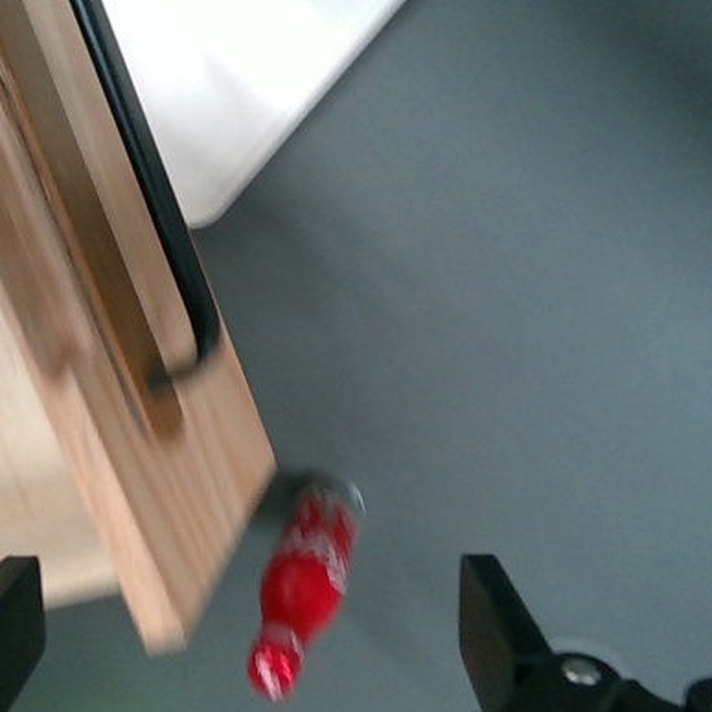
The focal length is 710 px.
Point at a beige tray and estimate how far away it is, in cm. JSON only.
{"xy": [243, 15], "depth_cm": 47.0}
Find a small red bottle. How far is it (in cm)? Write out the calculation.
Location: (308, 574)
Edge pixels: (266, 572), (341, 605)
Size in the image = √((341 - 266)² + (605 - 572)²) = 82 px
Physical size ≈ 5.1 cm
Distance = focal length × physical size / size in the image = 710 × 5.1 / 82 = 44.2 cm
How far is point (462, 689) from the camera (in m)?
0.566
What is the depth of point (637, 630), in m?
0.522
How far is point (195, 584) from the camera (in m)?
0.219
